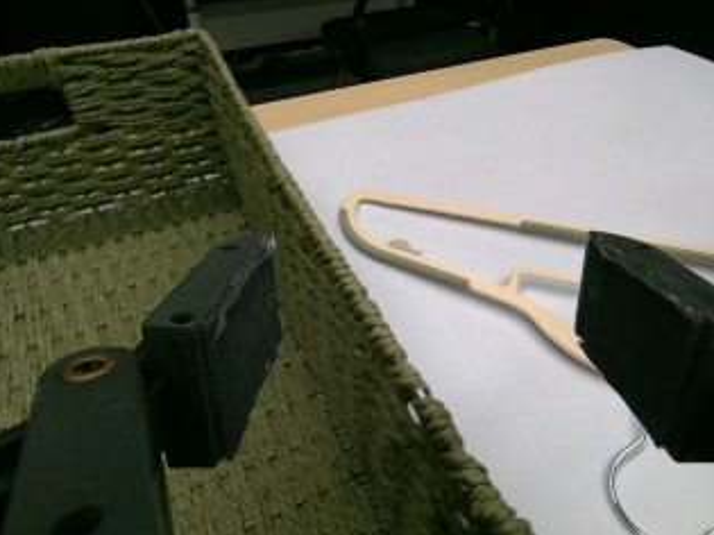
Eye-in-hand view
In terms of distance to the camera, between point (286, 316) and point (656, 497) the larger belongs to point (286, 316).
The distance between the lens and point (232, 180) is 14.8in.
Of point (649, 404) and point (572, 404), the shallower in depth is point (649, 404).
The real-world distance between point (656, 497) and point (130, 234) is approximately 14.0in.
